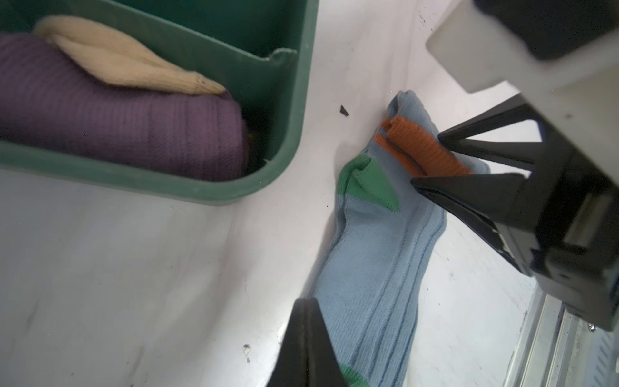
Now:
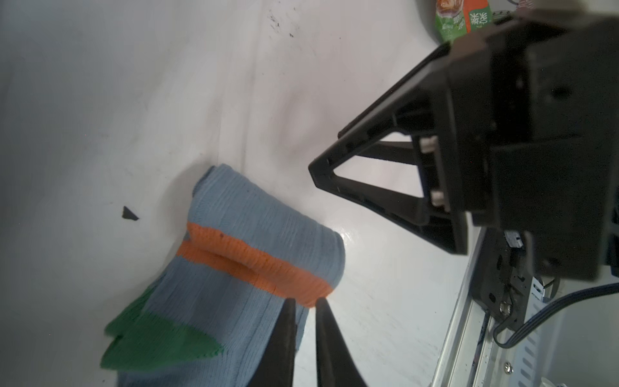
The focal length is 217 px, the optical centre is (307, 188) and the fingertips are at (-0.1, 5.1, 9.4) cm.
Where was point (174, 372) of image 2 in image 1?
[371, 212]
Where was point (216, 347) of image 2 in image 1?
[397, 206]
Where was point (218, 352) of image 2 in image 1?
[397, 210]
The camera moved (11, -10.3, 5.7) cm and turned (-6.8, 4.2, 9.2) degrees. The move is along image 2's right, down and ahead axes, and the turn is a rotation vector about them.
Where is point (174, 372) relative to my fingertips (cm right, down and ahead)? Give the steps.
Same point in image 1: (371, 212)
Lens distortion: small
Corrected for the turn = (371, 212) rotated by (6.8, -4.2, -9.2) degrees = (355, 177)
Disparity in y = 177 - 372 = -195 px
Pixels from centre = 177 - 188 = -11 px
Depth = (focal length * move down - pixels from centre * move ahead) / disparity = (217 * (-10.3) - (-11) * 5.7) / (-195) = (-2235.1 - (-62.7)) / (-195) = -2172.4 / (-195) = 11.1 cm
Right of the camera: about -6.8 cm
Down from the camera: about 8.8 cm
From the fingertips = (right, down, depth) - fingertips = (-6.8, 8.8, 11.1) - (-0.1, 5.1, 9.4) = (-6.7, 3.7, 1.7) cm
Between the fingers? no
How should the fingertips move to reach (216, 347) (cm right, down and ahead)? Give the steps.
Same point in image 1: (397, 206)
Lens distortion: small
Corrected for the turn = (397, 206) rotated by (6.8, -4.2, -9.2) degrees = (379, 167)
Disparity in y = 167 - 347 = -180 px
Pixels from centre = 167 - 188 = -21 px
Depth = (focal length * move down - pixels from centre * move ahead) / disparity = (217 * (-10.3) - (-21) * 5.7) / (-180) = (-2235.1 - (-119.7)) / (-180) = -2115.4 / (-180) = 11.8 cm
Right of the camera: about -4.9 cm
Down from the camera: about 8.1 cm
From the fingertips = (right, down, depth) - fingertips = (-4.9, 8.1, 11.8) - (-0.1, 5.1, 9.4) = (-4.8, 3.0, 2.4) cm
Between the fingers? no
